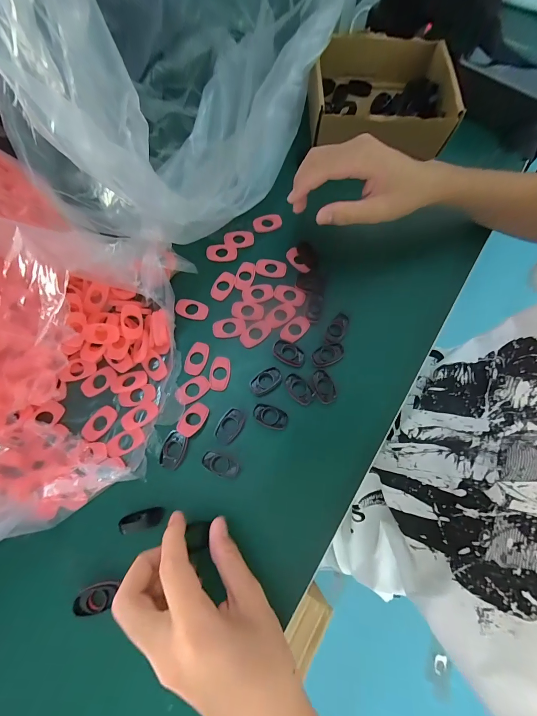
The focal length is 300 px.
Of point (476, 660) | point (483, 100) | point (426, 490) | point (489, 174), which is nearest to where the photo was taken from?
point (476, 660)

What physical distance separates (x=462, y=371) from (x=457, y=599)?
0.220 meters

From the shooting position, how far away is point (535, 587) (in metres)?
0.232

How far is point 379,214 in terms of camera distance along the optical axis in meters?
0.278

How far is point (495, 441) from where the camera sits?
32.6 centimetres

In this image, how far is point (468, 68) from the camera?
1.254ft

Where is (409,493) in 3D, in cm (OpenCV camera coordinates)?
(16.3, 15.7, 35.3)

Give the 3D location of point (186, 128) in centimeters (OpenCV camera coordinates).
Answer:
(-11.2, -31.2, 41.4)

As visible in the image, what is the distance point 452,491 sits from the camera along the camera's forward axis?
33.8cm

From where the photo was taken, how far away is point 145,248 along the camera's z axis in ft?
0.919

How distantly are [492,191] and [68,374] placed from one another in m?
0.445

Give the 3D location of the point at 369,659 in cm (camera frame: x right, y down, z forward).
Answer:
(19.6, 58.2, 58.9)

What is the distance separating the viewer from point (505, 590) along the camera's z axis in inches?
10.19

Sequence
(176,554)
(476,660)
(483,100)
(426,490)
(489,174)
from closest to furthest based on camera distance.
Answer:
(176,554) → (476,660) → (489,174) → (426,490) → (483,100)

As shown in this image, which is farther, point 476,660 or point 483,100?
point 483,100

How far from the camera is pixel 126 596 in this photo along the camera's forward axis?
0.180m

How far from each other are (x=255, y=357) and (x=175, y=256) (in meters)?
0.135

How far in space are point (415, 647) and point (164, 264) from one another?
82.5cm

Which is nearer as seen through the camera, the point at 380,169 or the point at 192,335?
the point at 380,169

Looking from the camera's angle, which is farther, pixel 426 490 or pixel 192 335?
pixel 426 490

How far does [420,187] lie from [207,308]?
0.744 ft

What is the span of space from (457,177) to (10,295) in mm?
422

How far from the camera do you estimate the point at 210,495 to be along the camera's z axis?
26.6 cm
